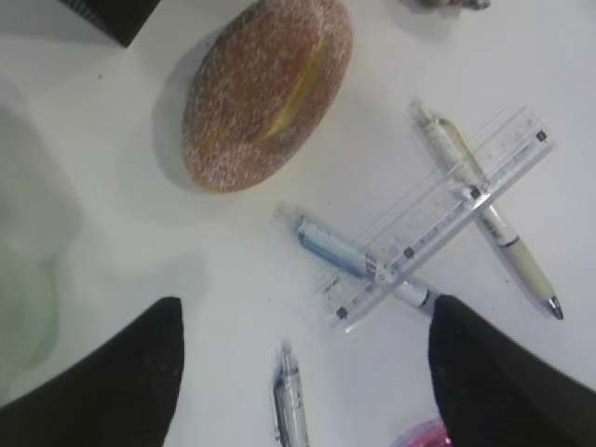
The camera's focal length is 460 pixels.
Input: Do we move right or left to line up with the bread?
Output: left
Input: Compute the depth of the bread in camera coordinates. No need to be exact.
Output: 20 cm
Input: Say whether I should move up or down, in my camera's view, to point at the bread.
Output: up
